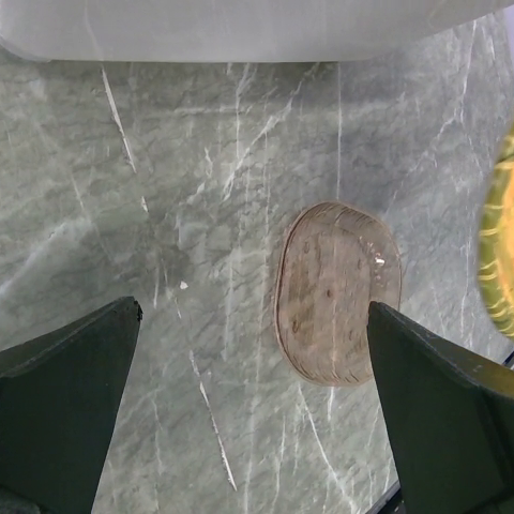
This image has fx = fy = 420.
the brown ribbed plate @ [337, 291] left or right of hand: right
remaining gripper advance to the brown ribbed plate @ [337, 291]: 12.6 centimeters
